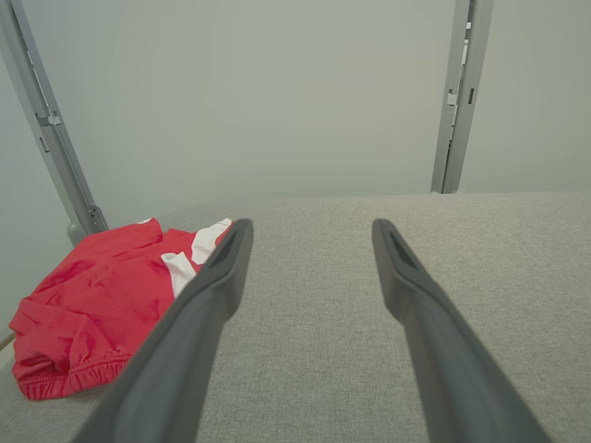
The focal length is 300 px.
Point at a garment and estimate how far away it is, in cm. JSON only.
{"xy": [87, 317], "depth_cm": 25.7}
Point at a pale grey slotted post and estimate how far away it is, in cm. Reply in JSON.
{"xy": [13, 50], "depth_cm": 60.2}
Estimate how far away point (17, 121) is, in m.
0.604
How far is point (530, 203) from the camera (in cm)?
44.7
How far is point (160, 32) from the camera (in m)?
0.668
